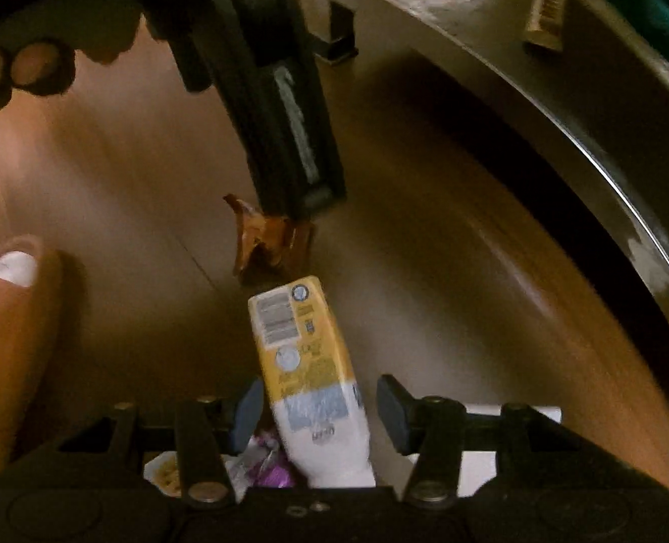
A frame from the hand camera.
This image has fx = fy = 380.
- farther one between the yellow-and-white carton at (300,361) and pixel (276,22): The yellow-and-white carton at (300,361).
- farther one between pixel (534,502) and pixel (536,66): Pixel (536,66).
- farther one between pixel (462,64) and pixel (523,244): Pixel (523,244).
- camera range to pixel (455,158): 297 millimeters.
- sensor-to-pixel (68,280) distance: 265 millimeters.
